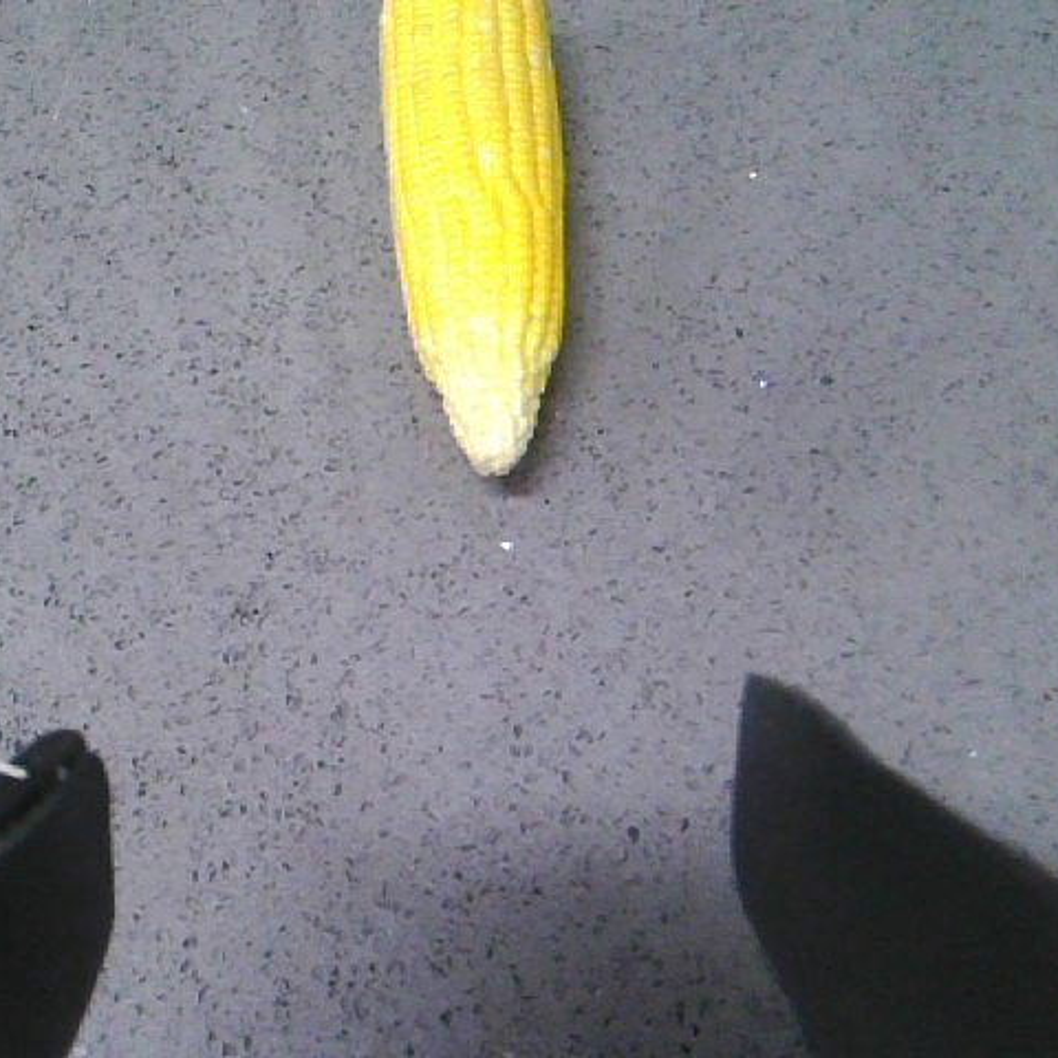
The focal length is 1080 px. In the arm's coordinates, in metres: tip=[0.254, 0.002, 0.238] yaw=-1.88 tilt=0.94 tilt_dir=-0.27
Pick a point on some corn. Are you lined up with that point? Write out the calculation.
Corn: pixel (466, 65)
Going straight down, the gripper lands at: (468, 1001)
Gap right in the image ≈ 0.010 m
Gap up in the image ≈ 0.230 m
Image right, in the arm's axes = (cos(yaw), sin(yaw)) = (cos(-1.88), sin(-1.88)) = (-0.304, -0.953)
Image up, in the arm's axes = (-sin(yaw), cos(yaw)) = (0.953, -0.304)
Move = gap right × image right + gap up × image up = 0.010 × (-0.304, -0.953) + 0.230 × (0.953, -0.304) = (0.216, -0.079) m
Goal = tip + move = (0.254, 0.002) + (0.216, -0.079) = (0.470, -0.077) m
Distance to move = √(0.216² + (-0.079)²) = 0.230 m
Lined up (within 0.02 m)? 0.230 ≥ 0.02, so no
